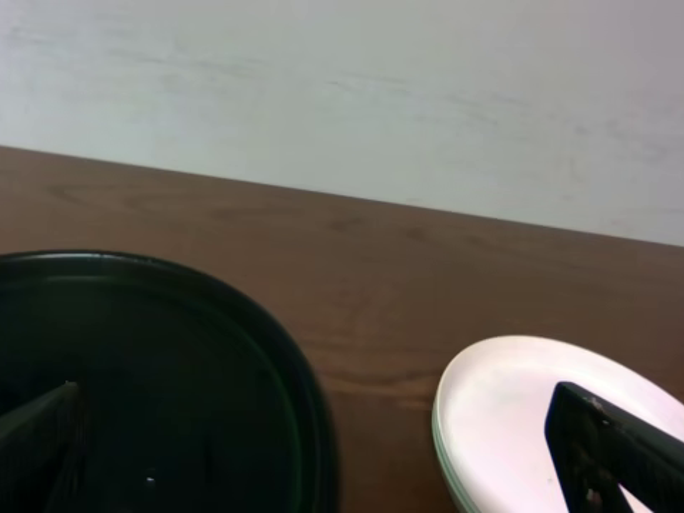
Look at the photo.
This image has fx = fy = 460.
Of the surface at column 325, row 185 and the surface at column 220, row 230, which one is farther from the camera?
surface at column 325, row 185

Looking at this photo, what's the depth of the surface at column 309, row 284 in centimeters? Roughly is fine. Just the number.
43

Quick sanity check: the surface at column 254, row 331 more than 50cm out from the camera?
Nope

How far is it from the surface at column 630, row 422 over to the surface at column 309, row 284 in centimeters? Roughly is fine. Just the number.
36

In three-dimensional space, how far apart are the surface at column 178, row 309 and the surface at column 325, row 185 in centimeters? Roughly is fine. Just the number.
30

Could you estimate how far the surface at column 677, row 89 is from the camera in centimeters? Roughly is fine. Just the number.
55

